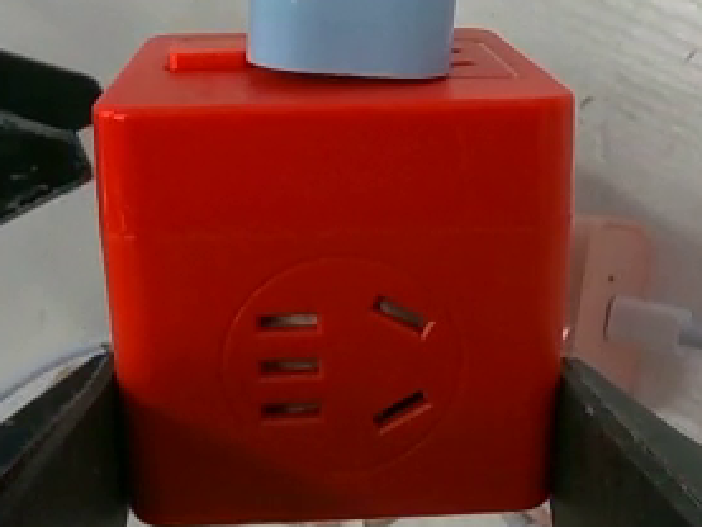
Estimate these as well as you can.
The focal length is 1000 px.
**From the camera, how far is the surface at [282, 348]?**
12.6 centimeters

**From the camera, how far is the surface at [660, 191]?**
22.4 centimeters

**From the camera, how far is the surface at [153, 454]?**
13.1 centimeters

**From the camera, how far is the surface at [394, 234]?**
12.2 centimeters

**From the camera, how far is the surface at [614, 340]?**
21.3 centimeters

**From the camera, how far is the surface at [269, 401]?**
12.9 centimeters

